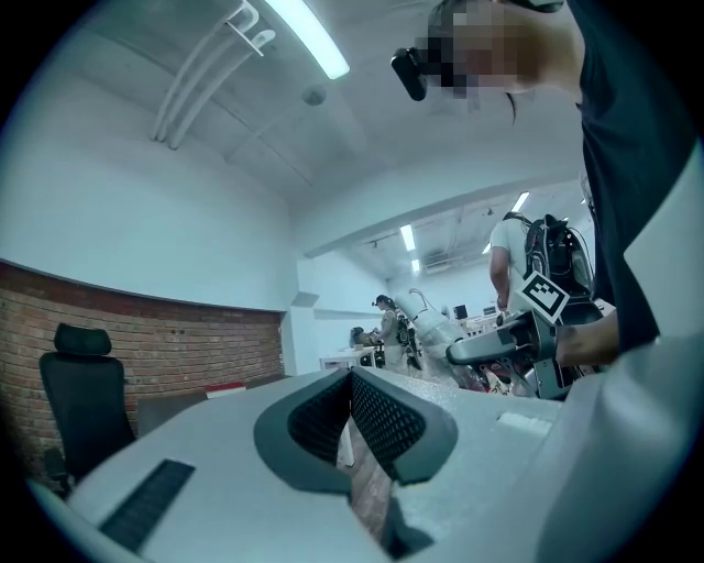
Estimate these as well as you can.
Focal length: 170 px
Query: I want to know how far the point at column 256, row 332 is from the point at column 229, row 390.
[A] 0.80 m
[B] 0.42 m
Result: A
Query: I want to know how far the point at column 380, row 251 is from the point at column 365, row 254.
[A] 0.27 m
[B] 0.41 m
[C] 0.19 m
[D] 0.60 m
Result: B
Query: I want to know how far the point at column 428, row 286 is from the point at column 299, row 361.
[A] 5.41 m
[B] 3.54 m
[C] 1.52 m
[D] 2.32 m
Result: A
Query: distance from camera to the point at column 338, row 236?
[A] 4.20 m
[B] 9.20 m
[C] 1.92 m
Result: C
Query: How much more remote from the camera is the point at column 428, row 286 than the point at column 299, row 361?
[A] 15.23 m
[B] 4.09 m
[C] 2.12 m
[D] 7.89 m
Result: B
Query: Which of the point at column 365, row 254 and the point at column 229, row 390 is at the front, depth-wise?
[A] the point at column 229, row 390
[B] the point at column 365, row 254
Result: A
Query: the depth at the point at column 380, row 251?
[A] 4.51 m
[B] 1.00 m
[C] 0.47 m
[D] 2.12 m
Result: A
Query: Depth of the point at column 256, row 332 from the viewer?
[A] 0.63 m
[B] 1.01 m
[C] 1.61 m
[D] 2.57 m
Result: C
